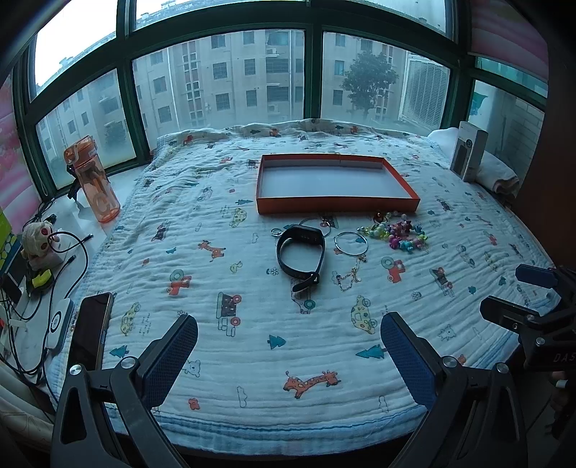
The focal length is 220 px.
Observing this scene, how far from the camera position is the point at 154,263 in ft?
0.948

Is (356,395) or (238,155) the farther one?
(238,155)

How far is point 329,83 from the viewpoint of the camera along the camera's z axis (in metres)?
0.566

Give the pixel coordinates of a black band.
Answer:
(300, 252)

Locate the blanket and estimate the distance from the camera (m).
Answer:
[251,346], 0.209 m

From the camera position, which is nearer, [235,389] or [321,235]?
[235,389]

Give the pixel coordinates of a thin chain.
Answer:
(349,277)

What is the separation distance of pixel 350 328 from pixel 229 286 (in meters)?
0.151

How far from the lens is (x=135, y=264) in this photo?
0.289 metres

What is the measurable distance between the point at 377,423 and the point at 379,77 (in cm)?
89.5

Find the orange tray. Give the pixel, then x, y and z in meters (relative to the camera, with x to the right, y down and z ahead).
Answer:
(334,182), at (0.096, -0.141, 0.436)

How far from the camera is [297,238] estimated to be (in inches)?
12.41

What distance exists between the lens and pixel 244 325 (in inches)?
8.90

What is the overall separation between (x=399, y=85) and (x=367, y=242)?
70.8 cm

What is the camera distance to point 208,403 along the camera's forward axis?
16.1 cm

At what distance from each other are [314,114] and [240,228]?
0.517 m

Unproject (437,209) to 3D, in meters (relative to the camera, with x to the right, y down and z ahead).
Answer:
(0.311, -0.085, 0.382)

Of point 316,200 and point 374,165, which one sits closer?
point 316,200

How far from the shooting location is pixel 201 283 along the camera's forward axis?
26.6 centimetres

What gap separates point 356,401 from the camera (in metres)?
0.161

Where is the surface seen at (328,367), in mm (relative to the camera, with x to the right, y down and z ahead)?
(38, 113, 189)
